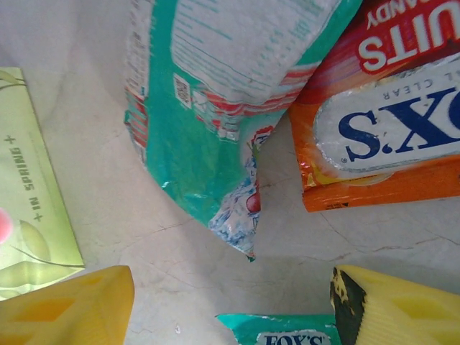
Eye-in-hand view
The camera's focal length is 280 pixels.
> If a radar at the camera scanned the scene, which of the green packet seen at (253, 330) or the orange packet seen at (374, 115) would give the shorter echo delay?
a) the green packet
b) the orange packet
b
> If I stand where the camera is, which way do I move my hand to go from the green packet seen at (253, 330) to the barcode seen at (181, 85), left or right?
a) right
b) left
b
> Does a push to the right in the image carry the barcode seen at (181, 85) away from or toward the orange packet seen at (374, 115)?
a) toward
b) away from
a
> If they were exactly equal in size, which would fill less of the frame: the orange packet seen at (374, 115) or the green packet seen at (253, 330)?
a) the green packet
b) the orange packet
a
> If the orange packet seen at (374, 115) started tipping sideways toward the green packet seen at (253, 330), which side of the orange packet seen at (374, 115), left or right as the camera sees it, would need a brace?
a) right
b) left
b
